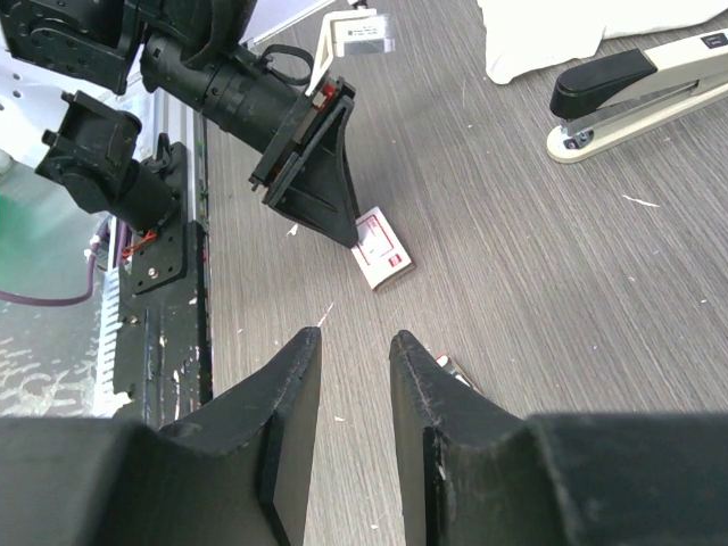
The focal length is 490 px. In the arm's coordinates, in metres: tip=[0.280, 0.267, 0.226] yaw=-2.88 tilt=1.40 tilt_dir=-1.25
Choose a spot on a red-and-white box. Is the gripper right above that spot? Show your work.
Red-and-white box: at (380, 255)
Going straight down, the gripper lands at: (474, 454)
Offset right in the image: about -0.057 m
Offset up in the image: about 0.160 m
Image right, in the arm's axes = (cos(yaw), sin(yaw)) = (cos(-2.88), sin(-2.88)) = (-0.966, -0.259)
Image up, in the arm's axes = (-sin(yaw), cos(yaw)) = (0.259, -0.966)
Move = offset right * image right + offset up * image up = -0.057 * (-0.966, -0.259) + 0.160 * (0.259, -0.966) = (0.097, -0.140) m
Goal = tip + move = (0.280, 0.267) + (0.097, -0.140) = (0.377, 0.127) m
Distance to move = sqrt(0.097^2 + (-0.140)^2) = 0.170 m
Lined up (within 0.02 m)? 0.170 >= 0.02, so no
